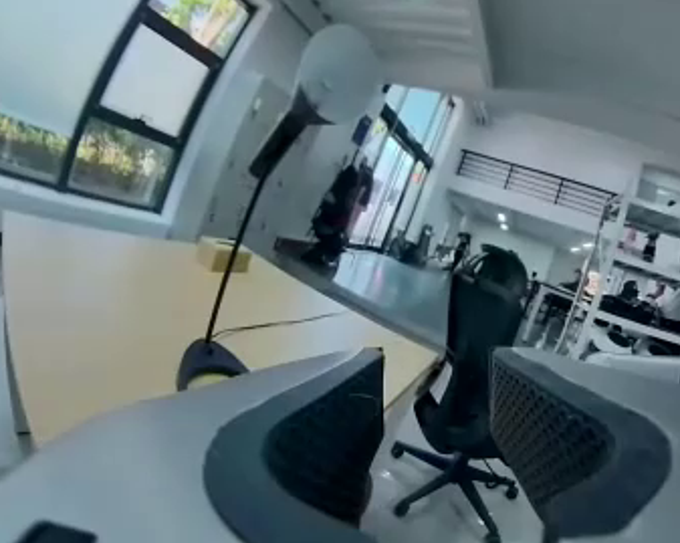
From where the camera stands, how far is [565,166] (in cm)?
368.2

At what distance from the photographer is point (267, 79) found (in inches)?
88.25

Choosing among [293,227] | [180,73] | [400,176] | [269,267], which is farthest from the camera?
[400,176]

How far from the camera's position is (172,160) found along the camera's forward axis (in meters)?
2.739

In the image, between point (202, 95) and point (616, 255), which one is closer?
point (616, 255)

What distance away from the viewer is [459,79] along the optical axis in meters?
2.449

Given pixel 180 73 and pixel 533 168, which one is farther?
pixel 533 168

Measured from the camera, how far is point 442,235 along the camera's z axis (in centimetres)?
480.7

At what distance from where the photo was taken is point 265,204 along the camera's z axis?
2.855 m

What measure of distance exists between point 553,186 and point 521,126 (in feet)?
3.911

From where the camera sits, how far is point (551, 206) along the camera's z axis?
383.5 cm

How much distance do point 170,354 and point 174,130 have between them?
9.031 feet

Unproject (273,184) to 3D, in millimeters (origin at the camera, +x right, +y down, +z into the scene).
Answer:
(-632, -774, 2814)

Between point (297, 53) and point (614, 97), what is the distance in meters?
3.209

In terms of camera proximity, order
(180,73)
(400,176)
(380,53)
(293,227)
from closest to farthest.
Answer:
1. (180,73)
2. (380,53)
3. (293,227)
4. (400,176)

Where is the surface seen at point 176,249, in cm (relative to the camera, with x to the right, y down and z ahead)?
(-59.3, -6.2, 111.9)

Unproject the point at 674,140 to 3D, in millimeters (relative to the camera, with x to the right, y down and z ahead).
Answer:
(2816, -1012, 1438)

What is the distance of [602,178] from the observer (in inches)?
133.73

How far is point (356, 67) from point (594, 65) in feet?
8.216

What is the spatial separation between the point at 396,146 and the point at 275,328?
4.221 m

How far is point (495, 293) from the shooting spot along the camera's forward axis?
95.9 centimetres

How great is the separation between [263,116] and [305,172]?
127.5 cm

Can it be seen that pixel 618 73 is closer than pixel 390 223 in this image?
Yes
